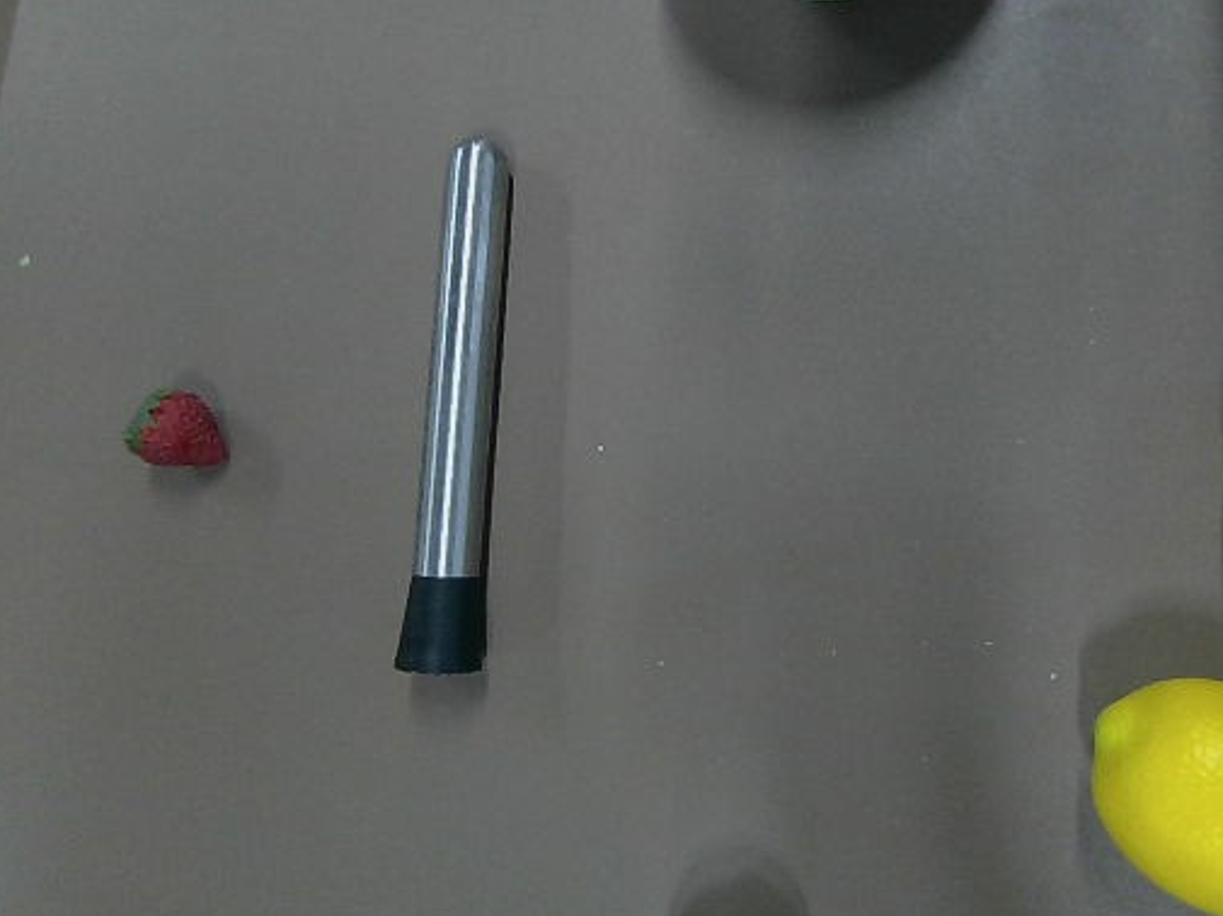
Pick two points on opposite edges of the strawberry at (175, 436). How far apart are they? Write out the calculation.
Physical size ≈ 2.9 cm
Opposite edges: (175, 391), (175, 464)
Apparent size = 464 - 391 = 73 px
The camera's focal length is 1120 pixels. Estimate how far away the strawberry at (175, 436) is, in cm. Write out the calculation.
Depth = focal length · physical size / apparent size = 1120 · 2.9 / 73 = 44.5 cm
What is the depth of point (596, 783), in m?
0.419
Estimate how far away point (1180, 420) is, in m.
0.393
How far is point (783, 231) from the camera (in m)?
0.430
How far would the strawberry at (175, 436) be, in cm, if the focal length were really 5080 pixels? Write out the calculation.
Depth = focal length · physical size / apparent size = 5080 · 2.9 / 73 = 201.8 cm
